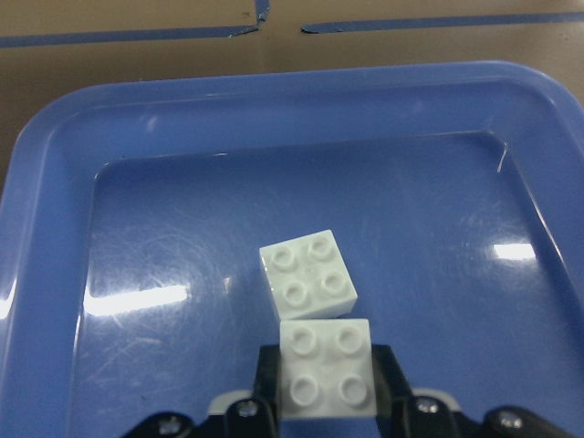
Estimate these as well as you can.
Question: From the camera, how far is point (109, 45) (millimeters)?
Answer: Around 262 millimeters

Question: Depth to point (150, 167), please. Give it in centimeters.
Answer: Around 22 centimeters

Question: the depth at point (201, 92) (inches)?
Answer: Around 8 inches

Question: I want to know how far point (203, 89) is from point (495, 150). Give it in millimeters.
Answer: Around 156 millimeters

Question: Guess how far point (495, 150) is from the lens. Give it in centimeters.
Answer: Around 23 centimeters

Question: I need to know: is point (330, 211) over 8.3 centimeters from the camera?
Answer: Yes

